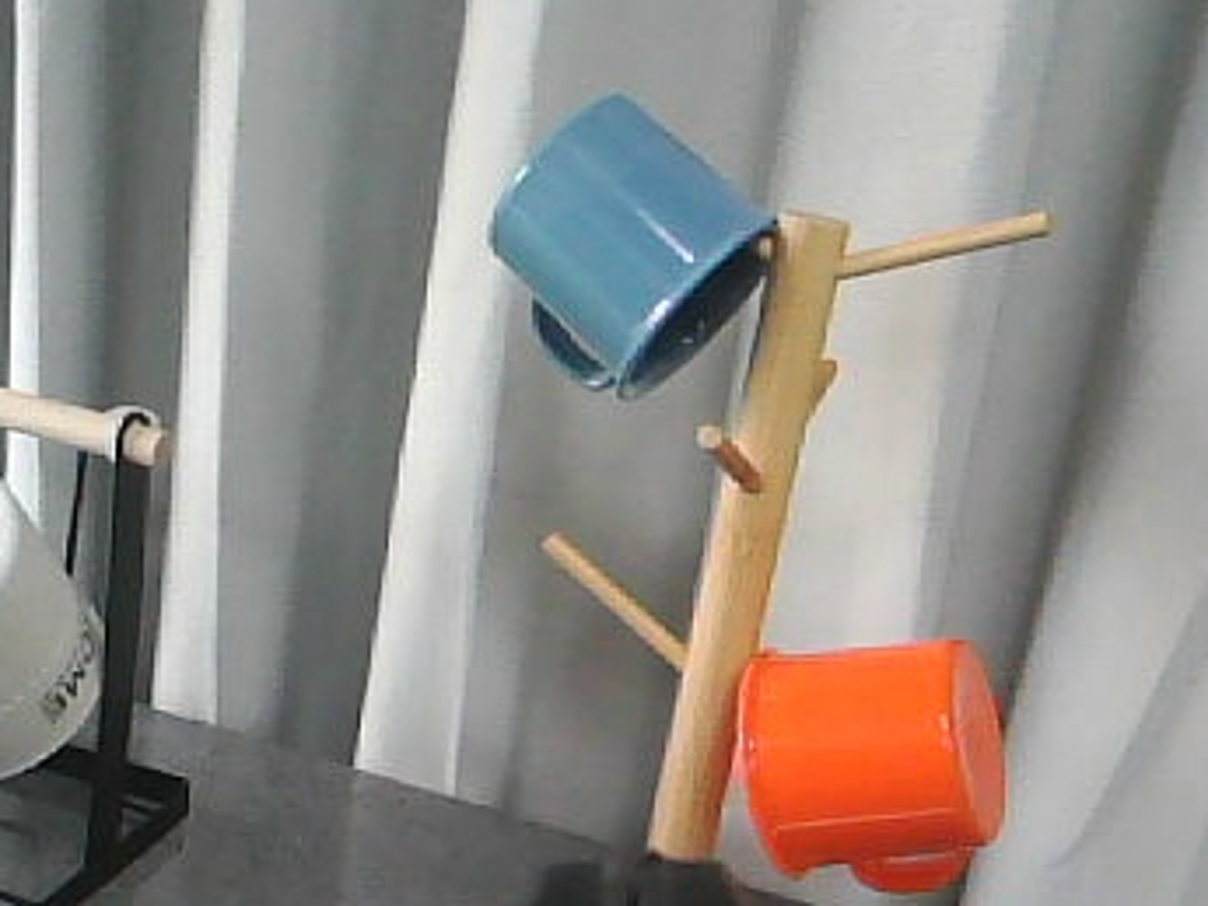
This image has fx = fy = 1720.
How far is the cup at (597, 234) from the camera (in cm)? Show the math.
Actual size ~ 8.0 cm
Endpoints: (523, 172), (714, 332)
Size in the image = sqrt((714 - 523)**2 + (332 - 172)**2) = 249 px
Distance = focal length * actual size / size in the image = 1720 * 8.0 / 249 = 55.3 cm
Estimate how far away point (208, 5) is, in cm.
67.2
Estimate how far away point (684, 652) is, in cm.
58.4
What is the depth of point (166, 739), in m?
0.756
